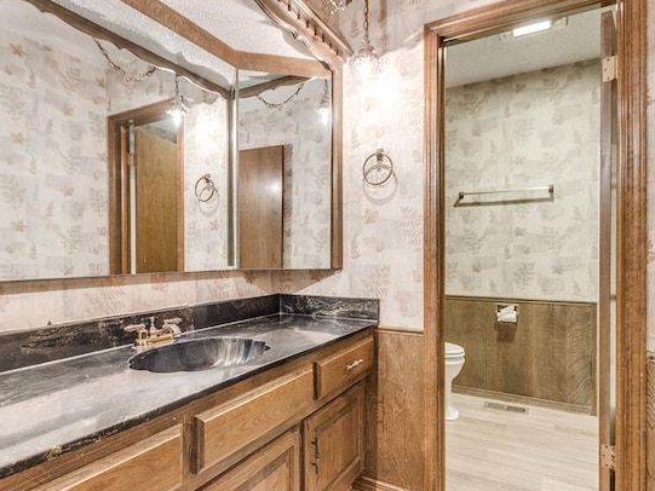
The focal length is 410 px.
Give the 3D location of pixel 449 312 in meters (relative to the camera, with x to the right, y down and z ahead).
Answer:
(1.05, 0.58, 3.61)

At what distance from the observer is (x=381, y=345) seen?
204 centimetres

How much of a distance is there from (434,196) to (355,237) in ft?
1.44

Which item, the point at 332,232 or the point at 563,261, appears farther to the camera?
the point at 563,261

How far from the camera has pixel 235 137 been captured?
6.50 feet

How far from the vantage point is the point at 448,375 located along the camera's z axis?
2816mm

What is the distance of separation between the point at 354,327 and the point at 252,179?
88cm

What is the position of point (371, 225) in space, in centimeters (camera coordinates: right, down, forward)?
(21, -10, 209)

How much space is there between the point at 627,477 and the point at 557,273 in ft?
6.03

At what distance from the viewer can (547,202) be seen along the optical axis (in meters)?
3.27

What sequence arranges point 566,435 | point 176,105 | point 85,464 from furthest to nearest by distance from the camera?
point 566,435
point 176,105
point 85,464

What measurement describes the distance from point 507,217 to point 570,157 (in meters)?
0.60

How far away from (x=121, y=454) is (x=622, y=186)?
74.1 inches

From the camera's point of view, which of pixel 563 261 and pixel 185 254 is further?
pixel 563 261

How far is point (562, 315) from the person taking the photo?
318 cm

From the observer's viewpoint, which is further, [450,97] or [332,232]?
[450,97]

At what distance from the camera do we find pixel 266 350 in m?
1.46

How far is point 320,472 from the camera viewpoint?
5.17ft

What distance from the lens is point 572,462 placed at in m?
2.37

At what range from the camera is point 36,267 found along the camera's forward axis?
1.23 m

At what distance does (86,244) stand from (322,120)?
1.29 metres

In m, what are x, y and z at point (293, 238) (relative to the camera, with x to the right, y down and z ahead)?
(-0.18, -0.03, 2.18)

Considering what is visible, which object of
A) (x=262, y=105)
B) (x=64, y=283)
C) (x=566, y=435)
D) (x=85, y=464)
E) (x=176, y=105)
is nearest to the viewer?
(x=85, y=464)
